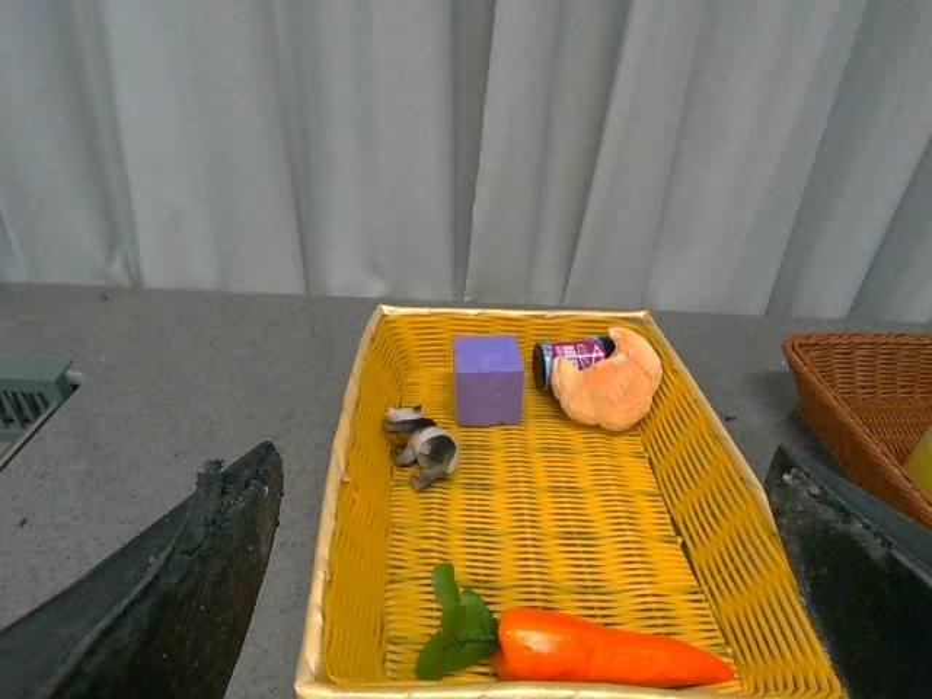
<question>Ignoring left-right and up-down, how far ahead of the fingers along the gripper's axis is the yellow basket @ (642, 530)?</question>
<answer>23.1 centimeters</answer>
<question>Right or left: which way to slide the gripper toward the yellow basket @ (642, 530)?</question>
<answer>Right</answer>
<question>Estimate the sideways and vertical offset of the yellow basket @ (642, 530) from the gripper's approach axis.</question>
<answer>Right by 12.3 centimeters, down by 26.1 centimeters</answer>
